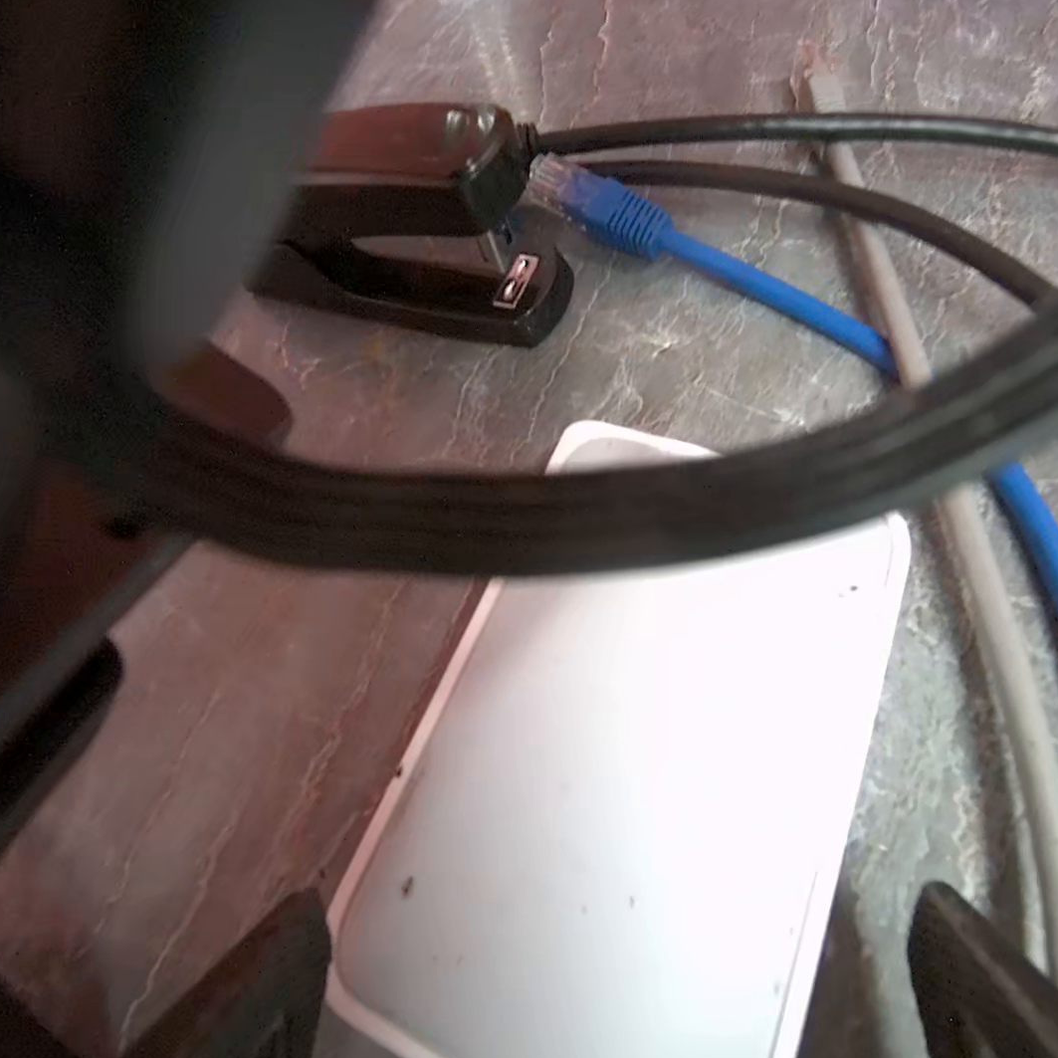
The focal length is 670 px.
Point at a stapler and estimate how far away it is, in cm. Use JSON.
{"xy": [421, 169], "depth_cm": 14.8}
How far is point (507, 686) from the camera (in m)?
0.138
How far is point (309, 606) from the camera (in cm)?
15.6
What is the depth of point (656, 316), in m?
0.180
